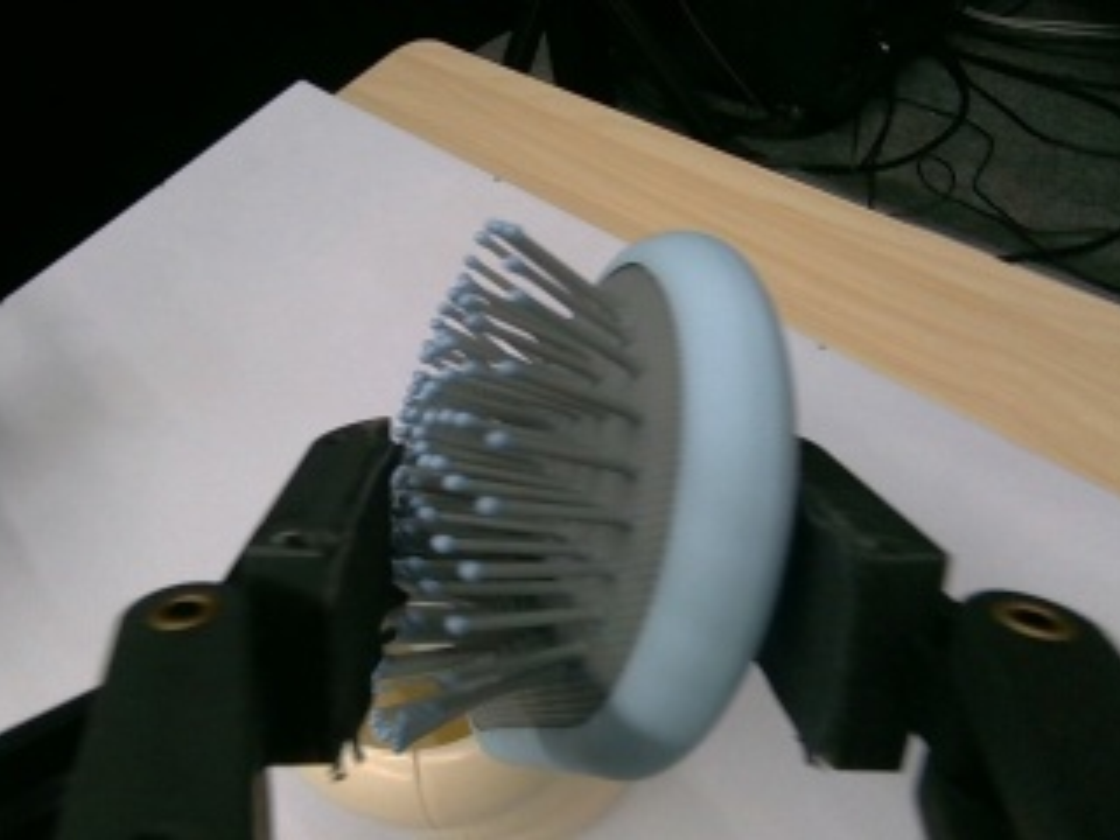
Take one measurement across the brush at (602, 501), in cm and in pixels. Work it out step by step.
Physical span ≈ 4.4 cm
Edges: (392, 486), (790, 515)
Apparent span = √((790 − 392)² + (515 − 486)²) = 399 px
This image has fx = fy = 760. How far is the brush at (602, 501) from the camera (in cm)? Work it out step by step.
Distance from the camera = focal length × physical span ÷ apparent span = 760 × 4.4 ÷ 399 = 8.4 cm
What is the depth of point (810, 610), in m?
0.08
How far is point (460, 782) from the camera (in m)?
0.17
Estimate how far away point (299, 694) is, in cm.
7.1
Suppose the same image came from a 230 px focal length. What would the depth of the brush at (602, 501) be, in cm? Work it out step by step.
Distance from the camera = focal length × physical span ÷ apparent span = 230 × 4.4 ÷ 399 = 2.5 cm
